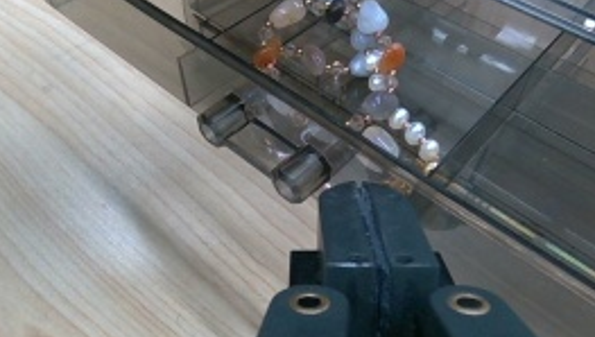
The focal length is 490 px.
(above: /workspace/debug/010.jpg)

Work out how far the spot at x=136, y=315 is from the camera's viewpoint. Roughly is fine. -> About 178 mm.
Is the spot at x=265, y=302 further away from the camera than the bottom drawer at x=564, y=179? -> Nope.
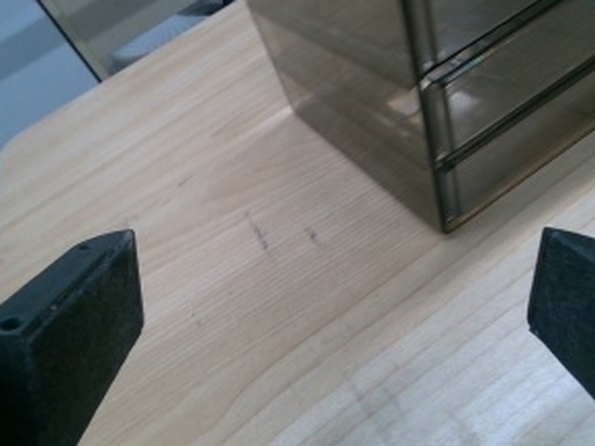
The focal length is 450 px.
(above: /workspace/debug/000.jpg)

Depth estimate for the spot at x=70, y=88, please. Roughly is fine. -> About 1202 mm.
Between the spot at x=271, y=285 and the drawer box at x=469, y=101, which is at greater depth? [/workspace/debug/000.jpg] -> The spot at x=271, y=285.
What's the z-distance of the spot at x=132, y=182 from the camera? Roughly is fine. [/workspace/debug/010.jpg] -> About 218 mm.
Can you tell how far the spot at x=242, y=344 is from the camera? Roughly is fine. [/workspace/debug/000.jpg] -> About 177 mm.
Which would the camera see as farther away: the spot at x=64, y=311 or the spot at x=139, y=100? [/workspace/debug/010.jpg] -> The spot at x=139, y=100.
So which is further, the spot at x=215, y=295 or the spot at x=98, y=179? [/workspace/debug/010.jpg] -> The spot at x=98, y=179.
